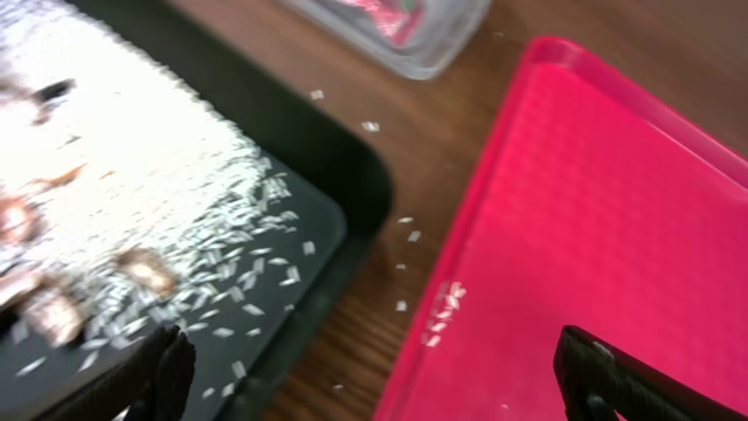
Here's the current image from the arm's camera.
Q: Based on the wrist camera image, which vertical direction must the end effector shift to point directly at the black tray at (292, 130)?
Up
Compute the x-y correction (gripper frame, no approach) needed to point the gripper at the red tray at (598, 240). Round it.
0.15 m right; 0.05 m down
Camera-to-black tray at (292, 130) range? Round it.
0.20 m
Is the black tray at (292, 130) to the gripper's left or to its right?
Left
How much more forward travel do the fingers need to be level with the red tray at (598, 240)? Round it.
0.14 m
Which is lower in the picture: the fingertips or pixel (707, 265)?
The fingertips
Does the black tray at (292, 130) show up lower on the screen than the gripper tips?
No
